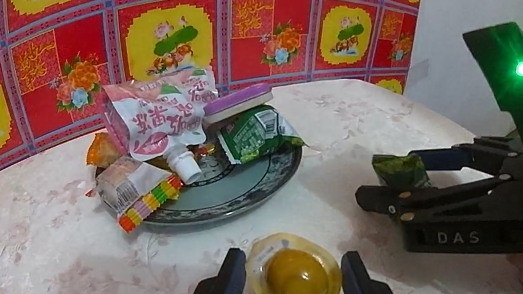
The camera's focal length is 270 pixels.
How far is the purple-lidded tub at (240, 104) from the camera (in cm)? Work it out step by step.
True span ≈ 5.8 cm
Edge pixels: (203, 116), (271, 88)
Span in pixels = sqrt((271 - 203)^2 + (116 - 88)^2) = 74 px
Depth = focal length * true span / span in pixels = 270 * 5.8 / 74 = 21.2 cm
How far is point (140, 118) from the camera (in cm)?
16.2
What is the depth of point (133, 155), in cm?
15.9
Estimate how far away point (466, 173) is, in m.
0.239
